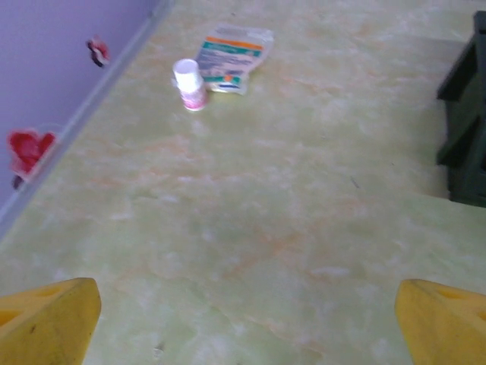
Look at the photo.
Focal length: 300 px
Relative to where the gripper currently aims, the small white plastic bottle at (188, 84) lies 63 mm to the left and 10 mm up.
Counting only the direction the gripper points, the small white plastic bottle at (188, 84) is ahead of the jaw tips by 254 mm.
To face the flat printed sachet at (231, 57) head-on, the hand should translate 22 mm to the left and 26 mm up.
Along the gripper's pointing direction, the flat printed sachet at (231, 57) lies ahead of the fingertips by 341 mm.
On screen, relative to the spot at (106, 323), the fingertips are higher.
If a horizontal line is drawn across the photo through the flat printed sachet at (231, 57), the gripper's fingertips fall below it.
